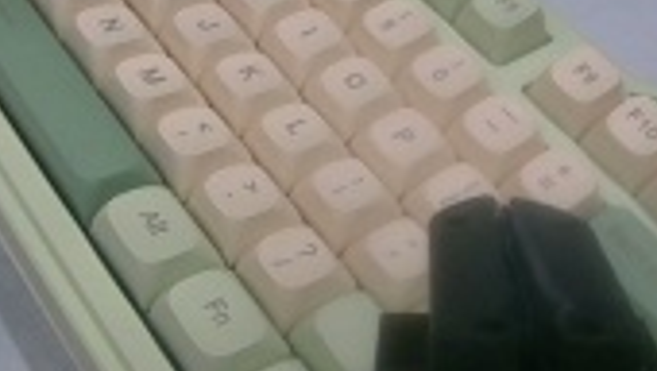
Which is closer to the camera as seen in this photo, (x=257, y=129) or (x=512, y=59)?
(x=257, y=129)

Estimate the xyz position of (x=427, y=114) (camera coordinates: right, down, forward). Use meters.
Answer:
(0.023, -0.016, 0.192)

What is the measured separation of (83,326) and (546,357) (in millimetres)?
108

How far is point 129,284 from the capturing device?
0.539ft

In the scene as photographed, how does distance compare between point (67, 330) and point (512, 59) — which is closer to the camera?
point (67, 330)

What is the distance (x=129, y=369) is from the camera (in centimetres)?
15.5

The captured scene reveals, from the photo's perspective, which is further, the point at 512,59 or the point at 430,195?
the point at 512,59

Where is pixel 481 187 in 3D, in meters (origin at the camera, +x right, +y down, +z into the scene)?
(0.033, 0.001, 0.177)

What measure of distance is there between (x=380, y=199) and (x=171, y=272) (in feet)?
0.14

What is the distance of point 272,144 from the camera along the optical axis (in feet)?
0.60

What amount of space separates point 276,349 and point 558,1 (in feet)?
0.58

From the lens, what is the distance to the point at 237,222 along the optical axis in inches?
6.57

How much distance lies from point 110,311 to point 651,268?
0.10 m

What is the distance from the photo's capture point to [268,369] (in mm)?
148

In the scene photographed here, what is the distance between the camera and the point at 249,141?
0.19 meters

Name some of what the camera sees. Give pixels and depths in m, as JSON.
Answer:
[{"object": "keyboard", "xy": [202, 75], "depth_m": 0.198}]

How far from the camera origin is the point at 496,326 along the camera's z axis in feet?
0.26

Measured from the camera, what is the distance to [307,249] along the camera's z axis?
0.16 meters
